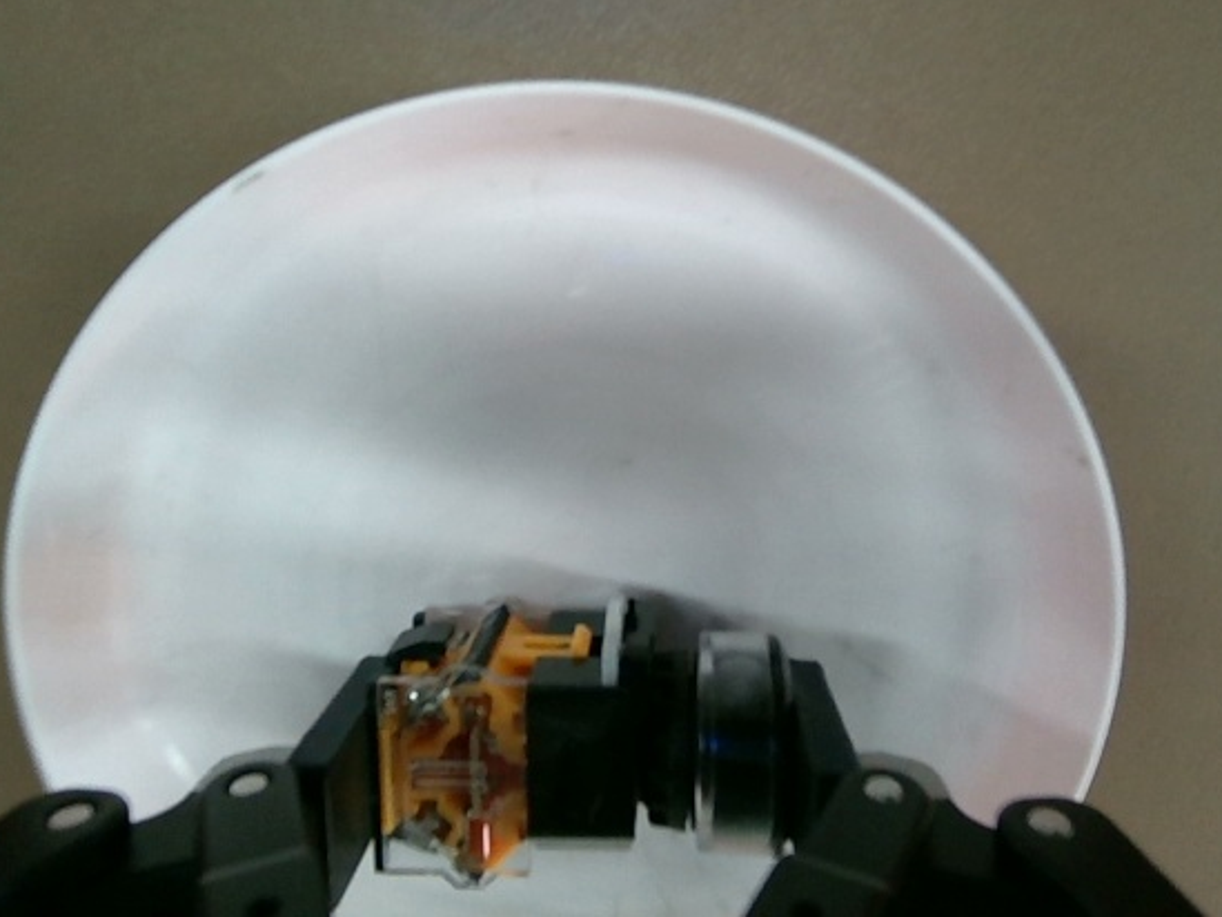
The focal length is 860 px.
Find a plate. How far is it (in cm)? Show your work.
Position in the image: (530, 339)
Opposite edges: (28, 448), (1098, 451)
Span in pixels = sqrt((1098 - 28)^2 + (451 - 448)^2) = 1070 px
Actual span: about 16.9 cm
Distance = focal length * actual span / span in pixels = 860 * 16.9 / 1070 = 13.6 cm
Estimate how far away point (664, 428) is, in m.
0.155
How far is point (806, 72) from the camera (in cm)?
14.6
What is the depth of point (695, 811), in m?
0.130
